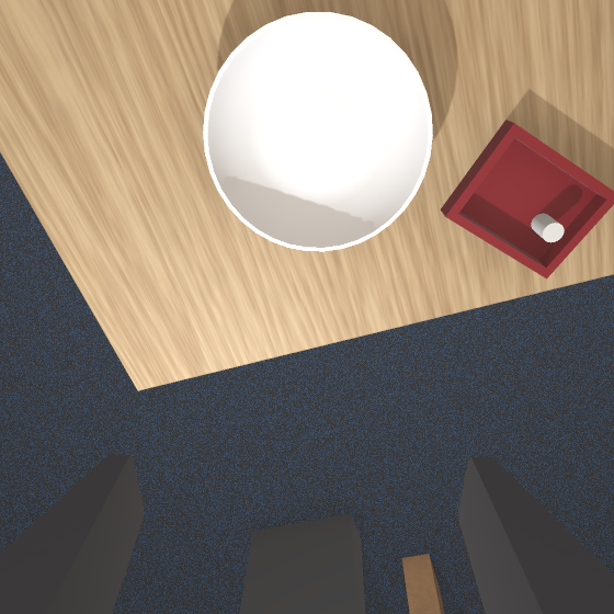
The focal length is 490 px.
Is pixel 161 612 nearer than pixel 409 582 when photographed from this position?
No

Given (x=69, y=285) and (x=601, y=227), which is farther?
(x=69, y=285)

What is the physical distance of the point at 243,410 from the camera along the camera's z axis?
137.5 centimetres

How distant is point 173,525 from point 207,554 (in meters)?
0.169

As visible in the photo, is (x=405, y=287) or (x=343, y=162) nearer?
(x=343, y=162)

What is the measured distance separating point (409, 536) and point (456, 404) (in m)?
0.546

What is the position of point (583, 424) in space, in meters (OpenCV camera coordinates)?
(0.759, 0.323, 1.348)

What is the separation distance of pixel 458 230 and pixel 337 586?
1.264 meters

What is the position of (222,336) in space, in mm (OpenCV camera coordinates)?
(-77, 26, 445)

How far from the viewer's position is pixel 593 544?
1.567 metres

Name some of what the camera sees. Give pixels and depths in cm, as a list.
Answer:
- tray (524,193): 37.1 cm
- cap (547,227): 35.9 cm
- bowl (318,131): 35.6 cm

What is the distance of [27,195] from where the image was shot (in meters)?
0.391

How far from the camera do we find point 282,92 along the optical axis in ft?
1.132

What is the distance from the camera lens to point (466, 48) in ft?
1.087

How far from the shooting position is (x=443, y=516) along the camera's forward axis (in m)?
1.538

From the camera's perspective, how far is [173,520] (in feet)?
5.240

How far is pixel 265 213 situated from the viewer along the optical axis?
368mm

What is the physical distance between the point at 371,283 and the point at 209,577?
167.8 cm
